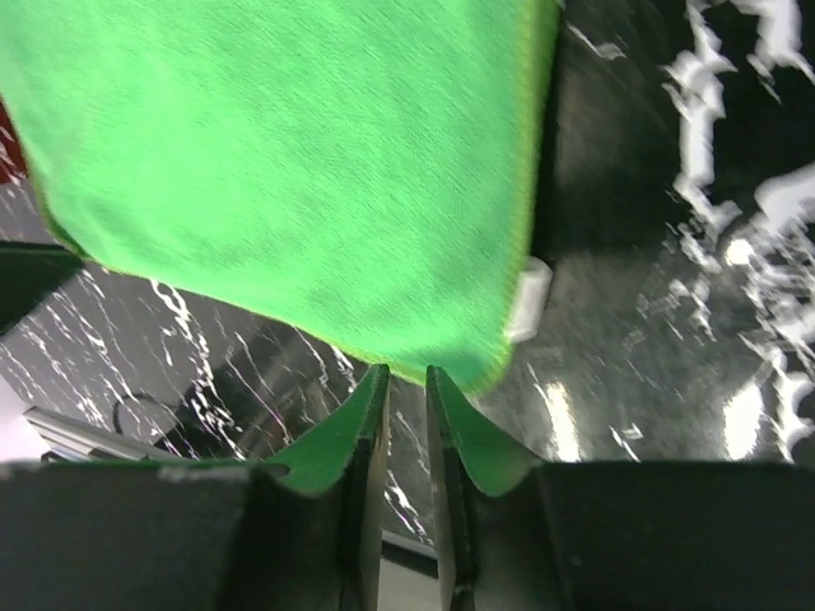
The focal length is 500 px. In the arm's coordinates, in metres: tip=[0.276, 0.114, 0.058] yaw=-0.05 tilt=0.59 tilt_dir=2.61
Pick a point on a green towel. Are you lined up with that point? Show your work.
Green towel: pixel (315, 164)
Where the gripper would land: (462, 312)
Error right in the image ~ -0.061 m
Error up in the image ~ 0.042 m
Image right, in the arm's axes = (cos(yaw), sin(yaw)) = (cos(-0.05), sin(-0.05)) = (0.999, -0.050)
Image up, in the arm's axes = (-sin(yaw), cos(yaw)) = (0.050, 0.999)
Move = error right * image right + error up * image up = -0.061 * (0.999, -0.050) + 0.042 * (0.050, 0.999) = (-0.059, 0.045) m
Goal = tip + move = (0.276, 0.114) + (-0.059, 0.045) = (0.217, 0.159) m
Length of the move = sqrt((-0.059)**2 + 0.045**2) = 0.074 m
Lined up (within 0.02 m)? 0.074 >= 0.02, so no
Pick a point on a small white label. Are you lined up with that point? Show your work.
Small white label: pixel (536, 276)
Where the gripper would land: (462, 312)
Error right in the image ~ 0.022 m
Error up in the image ~ 0.016 m
Image right, in the arm's axes = (cos(yaw), sin(yaw)) = (cos(-0.05), sin(-0.05)) = (0.999, -0.050)
Image up, in the arm's axes = (-sin(yaw), cos(yaw)) = (0.050, 0.999)
Move = error right * image right + error up * image up = 0.022 * (0.999, -0.050) + 0.016 * (0.050, 0.999) = (0.023, 0.015) m
Goal = tip + move = (0.276, 0.114) + (0.023, 0.015) = (0.299, 0.129) m
Length of the move = sqrt(0.023**2 + 0.015**2) = 0.027 m
Lined up (within 0.02 m)? 0.027 >= 0.02, so no
